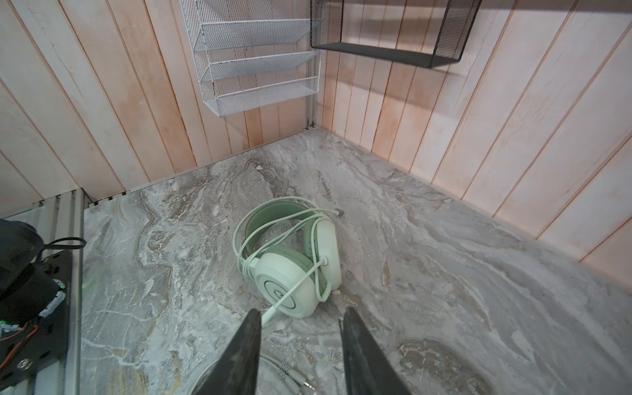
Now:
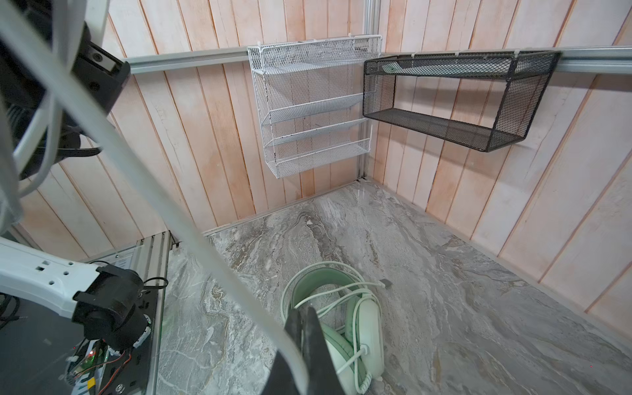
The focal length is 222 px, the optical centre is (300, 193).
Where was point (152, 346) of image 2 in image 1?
[70, 312]
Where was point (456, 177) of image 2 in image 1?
[398, 113]
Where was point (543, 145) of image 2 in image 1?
[472, 71]
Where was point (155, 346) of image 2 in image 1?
[74, 311]
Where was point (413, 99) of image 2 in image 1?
[360, 33]
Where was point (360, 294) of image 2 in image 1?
[316, 218]
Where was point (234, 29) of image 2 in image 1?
out of view
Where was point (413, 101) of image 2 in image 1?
[360, 35]
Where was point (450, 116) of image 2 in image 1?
[395, 46]
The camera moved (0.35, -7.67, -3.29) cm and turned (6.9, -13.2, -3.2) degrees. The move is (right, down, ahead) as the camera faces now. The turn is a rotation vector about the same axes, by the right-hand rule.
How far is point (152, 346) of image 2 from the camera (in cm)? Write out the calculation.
In image 1: (70, 312)
Lens distortion: small, but non-square pixels can throw off triangulation
Depth ~ 41.9 cm
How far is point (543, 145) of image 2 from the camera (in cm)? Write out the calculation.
In image 1: (472, 71)
Lens distortion: small, but non-square pixels can throw off triangulation
Depth ~ 41.7 cm
